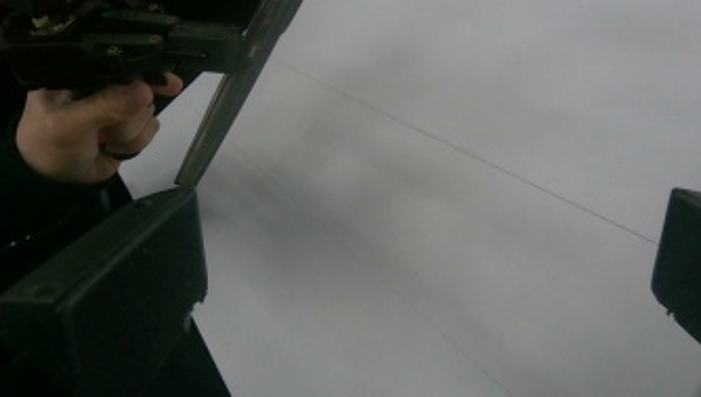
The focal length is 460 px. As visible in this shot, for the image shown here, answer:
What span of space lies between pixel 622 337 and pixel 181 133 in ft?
1.440

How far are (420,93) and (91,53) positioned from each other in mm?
208

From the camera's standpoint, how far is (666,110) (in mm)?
223

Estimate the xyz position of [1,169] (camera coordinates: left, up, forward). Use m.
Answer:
(0.226, 0.020, 0.312)

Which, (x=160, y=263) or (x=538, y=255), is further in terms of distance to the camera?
(x=538, y=255)

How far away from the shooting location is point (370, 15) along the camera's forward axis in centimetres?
42.8

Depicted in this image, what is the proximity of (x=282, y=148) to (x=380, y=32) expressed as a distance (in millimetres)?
136

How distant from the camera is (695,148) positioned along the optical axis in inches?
8.10

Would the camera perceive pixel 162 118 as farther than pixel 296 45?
Yes

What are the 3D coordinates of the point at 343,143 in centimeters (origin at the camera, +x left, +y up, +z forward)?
(0.5, 4.2, 35.0)

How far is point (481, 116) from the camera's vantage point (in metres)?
0.289

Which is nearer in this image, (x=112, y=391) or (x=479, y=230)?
(x=112, y=391)

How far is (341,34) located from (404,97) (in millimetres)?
135

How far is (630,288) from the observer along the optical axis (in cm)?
19.1

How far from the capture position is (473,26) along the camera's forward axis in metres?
0.341

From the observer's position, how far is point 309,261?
0.304 metres

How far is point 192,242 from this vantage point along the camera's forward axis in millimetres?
88

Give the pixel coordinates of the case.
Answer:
(255,43)
